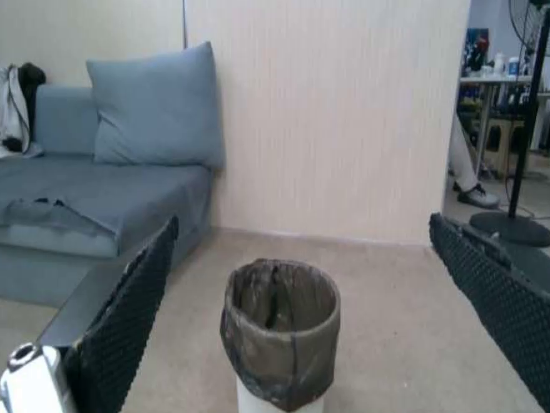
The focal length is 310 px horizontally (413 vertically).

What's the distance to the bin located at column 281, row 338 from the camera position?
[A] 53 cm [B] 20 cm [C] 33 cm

A

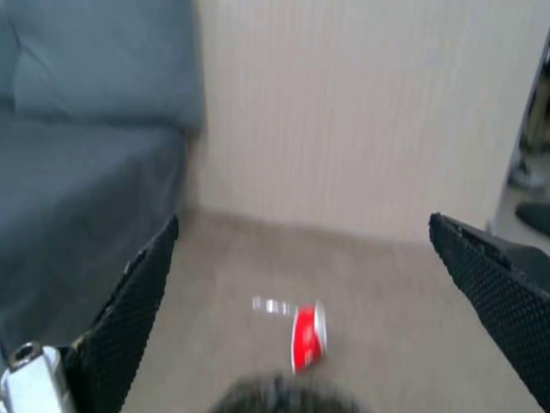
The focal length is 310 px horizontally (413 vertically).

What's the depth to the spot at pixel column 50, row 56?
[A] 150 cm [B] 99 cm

B

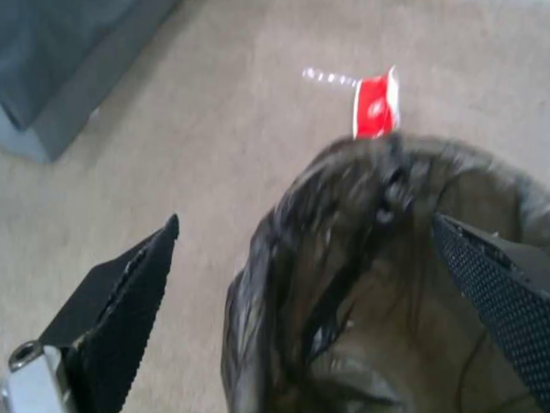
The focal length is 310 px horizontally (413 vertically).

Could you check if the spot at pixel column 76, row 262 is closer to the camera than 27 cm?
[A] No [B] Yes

A

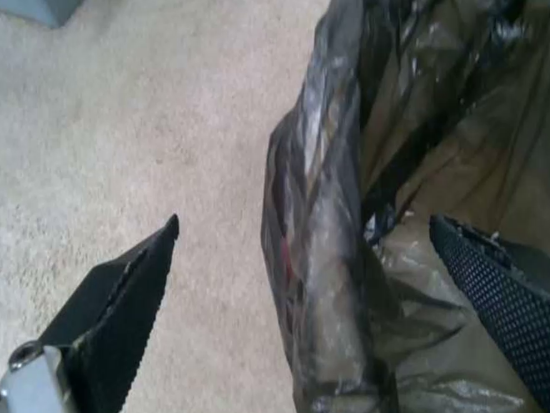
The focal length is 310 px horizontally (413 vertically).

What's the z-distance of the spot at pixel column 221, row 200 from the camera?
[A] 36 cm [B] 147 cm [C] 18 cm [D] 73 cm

A

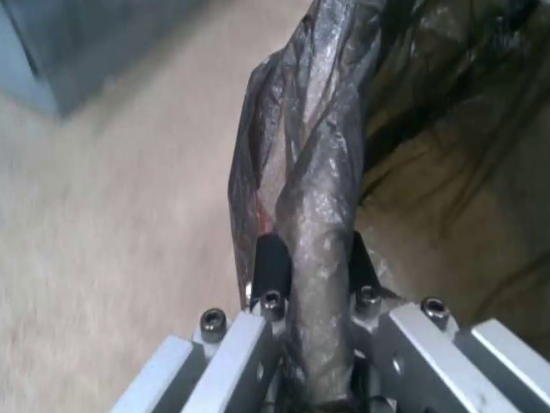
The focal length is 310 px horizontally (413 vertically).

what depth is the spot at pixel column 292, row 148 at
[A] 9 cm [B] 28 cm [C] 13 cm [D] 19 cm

C

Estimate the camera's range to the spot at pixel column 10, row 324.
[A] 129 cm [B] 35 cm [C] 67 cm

B

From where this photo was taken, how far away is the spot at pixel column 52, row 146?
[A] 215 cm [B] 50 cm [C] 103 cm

B

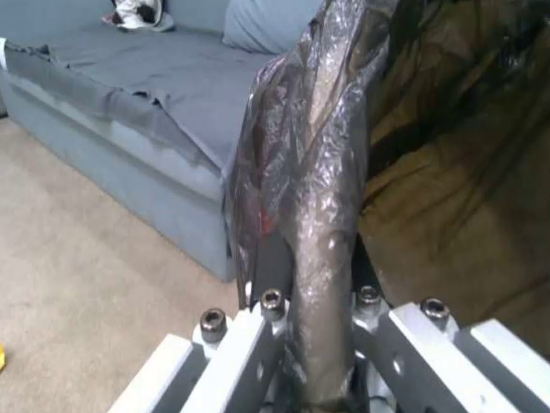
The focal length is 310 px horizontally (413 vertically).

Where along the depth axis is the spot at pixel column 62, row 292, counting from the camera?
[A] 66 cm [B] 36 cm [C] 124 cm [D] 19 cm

A

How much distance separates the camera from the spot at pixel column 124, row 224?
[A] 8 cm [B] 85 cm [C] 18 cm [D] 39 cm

B

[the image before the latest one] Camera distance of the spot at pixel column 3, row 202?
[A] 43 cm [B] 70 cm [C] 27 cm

A

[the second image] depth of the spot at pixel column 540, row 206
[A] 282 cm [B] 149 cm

B

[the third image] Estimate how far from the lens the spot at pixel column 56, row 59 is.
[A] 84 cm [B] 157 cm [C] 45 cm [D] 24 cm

C

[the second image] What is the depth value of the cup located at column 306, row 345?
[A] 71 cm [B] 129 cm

A

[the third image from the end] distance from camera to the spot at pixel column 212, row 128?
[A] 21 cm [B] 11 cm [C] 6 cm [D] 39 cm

D

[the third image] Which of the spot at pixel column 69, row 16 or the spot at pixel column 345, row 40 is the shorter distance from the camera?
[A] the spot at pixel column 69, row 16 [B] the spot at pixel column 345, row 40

A

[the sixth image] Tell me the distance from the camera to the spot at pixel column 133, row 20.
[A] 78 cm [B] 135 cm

B

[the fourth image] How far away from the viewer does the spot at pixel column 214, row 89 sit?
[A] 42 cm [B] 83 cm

A

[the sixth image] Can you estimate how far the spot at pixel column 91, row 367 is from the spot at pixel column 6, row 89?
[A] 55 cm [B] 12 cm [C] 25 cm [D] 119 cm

D

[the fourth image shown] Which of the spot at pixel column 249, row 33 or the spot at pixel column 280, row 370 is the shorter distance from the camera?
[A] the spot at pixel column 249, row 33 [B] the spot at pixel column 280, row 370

B

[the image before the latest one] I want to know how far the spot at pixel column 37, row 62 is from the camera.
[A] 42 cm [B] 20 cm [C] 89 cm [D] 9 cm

A

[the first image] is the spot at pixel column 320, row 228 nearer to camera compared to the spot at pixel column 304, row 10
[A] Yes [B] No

B

